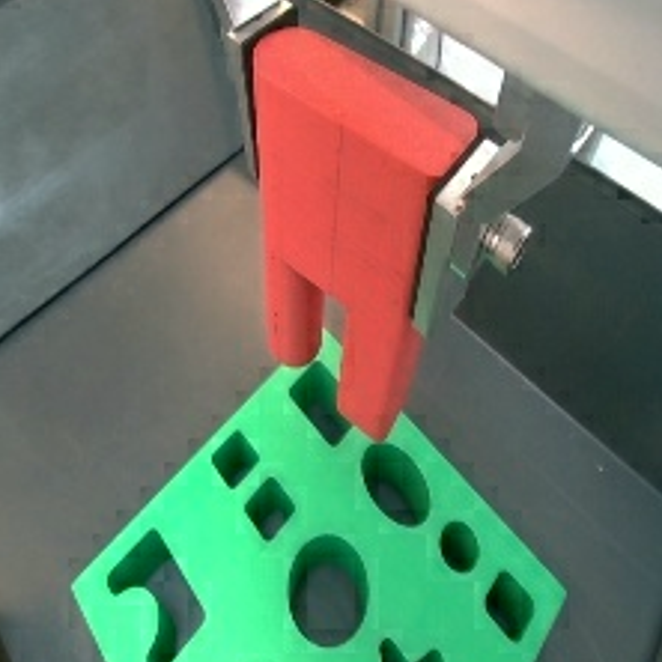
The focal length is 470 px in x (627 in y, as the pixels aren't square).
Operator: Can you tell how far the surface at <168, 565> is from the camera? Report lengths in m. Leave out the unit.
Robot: 0.351
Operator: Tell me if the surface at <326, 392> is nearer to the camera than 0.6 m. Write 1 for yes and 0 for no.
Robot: 1
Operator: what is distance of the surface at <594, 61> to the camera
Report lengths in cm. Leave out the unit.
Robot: 6.5
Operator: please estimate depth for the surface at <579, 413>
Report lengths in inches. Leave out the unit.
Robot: 16.2
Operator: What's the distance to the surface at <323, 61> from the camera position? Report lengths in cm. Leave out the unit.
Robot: 12.1
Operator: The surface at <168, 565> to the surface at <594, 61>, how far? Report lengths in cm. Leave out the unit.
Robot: 36.5
